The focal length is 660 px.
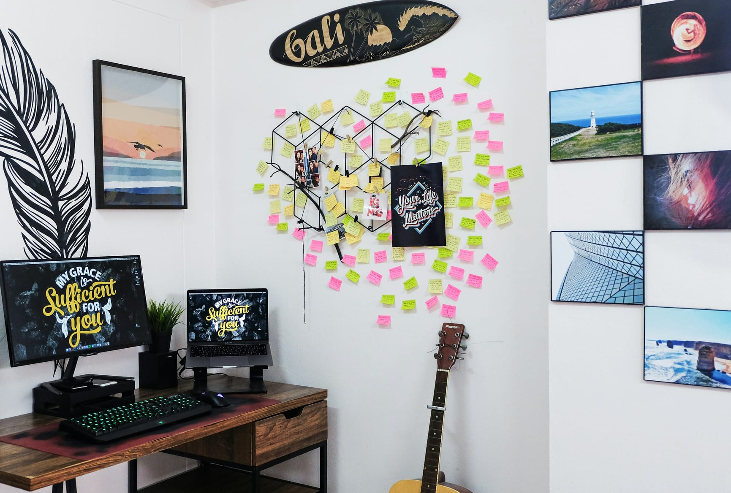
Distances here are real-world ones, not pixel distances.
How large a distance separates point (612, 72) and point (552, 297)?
0.72m

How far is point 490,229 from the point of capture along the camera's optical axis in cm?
250

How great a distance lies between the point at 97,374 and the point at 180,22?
64.4 inches

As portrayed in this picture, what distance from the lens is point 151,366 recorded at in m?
2.72

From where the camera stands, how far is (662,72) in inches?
76.8

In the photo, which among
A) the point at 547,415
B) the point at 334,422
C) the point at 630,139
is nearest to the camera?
the point at 630,139

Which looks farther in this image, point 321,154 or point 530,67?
point 321,154

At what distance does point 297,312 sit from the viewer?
298cm

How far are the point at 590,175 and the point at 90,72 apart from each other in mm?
1975

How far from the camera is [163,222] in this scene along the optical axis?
2.96m

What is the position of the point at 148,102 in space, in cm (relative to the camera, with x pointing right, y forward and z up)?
(-96, 285, 64)

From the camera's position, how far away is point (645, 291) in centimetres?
198

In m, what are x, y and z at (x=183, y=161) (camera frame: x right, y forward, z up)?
(-0.85, 3.01, 0.39)

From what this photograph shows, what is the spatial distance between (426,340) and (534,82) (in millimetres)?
1069

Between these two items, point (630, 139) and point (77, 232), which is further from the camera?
point (77, 232)

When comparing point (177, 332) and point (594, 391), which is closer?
point (594, 391)

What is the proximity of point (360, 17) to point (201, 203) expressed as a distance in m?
1.15

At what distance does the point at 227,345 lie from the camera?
2783mm

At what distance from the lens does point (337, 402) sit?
287 centimetres

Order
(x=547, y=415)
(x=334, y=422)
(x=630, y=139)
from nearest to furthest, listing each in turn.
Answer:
(x=630, y=139) < (x=547, y=415) < (x=334, y=422)

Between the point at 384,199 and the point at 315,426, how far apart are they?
98 centimetres

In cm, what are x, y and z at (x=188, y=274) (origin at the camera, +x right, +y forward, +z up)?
(-84, 309, -13)

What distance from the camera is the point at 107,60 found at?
107 inches
